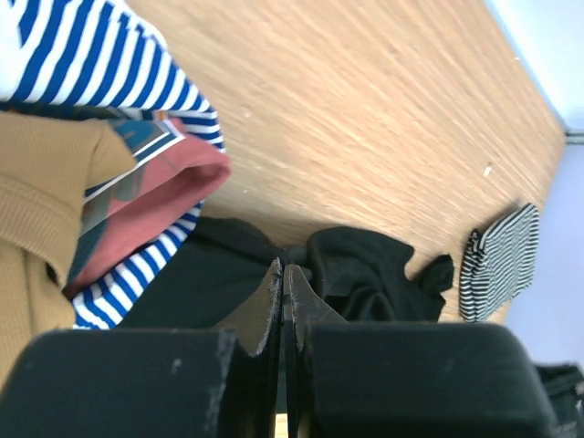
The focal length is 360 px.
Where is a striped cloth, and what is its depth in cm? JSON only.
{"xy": [497, 268], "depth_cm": 65.4}
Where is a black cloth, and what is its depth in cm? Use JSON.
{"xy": [358, 265], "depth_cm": 44.0}
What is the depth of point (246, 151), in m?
0.341
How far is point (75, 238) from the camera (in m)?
0.165
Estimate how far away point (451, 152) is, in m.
0.544
